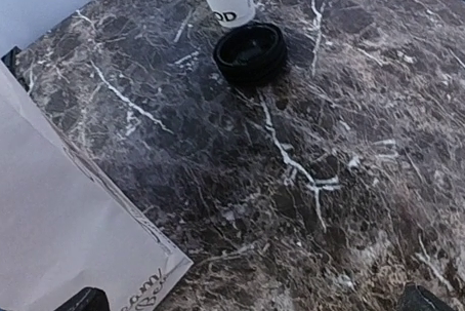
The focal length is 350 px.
What's the minimum gripper opening that fits around the black lid @ (251, 53)? In cm, please. A rough figure will do. Just the number. 8
